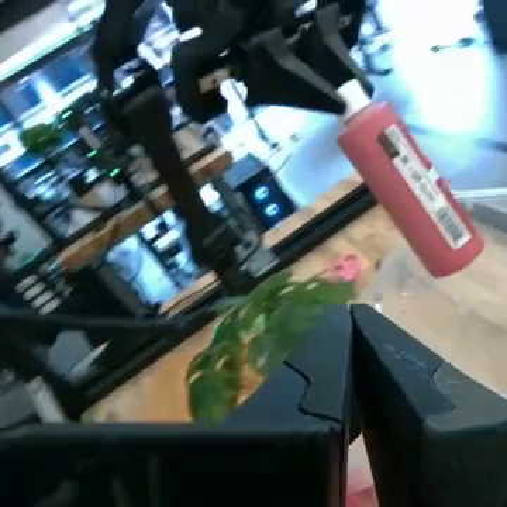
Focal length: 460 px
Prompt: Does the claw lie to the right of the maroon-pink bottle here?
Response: No

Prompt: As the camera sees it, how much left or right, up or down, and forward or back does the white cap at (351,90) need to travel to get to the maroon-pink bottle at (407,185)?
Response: Right by 1.6 in / down by 2.8 in / back by 0.2 in

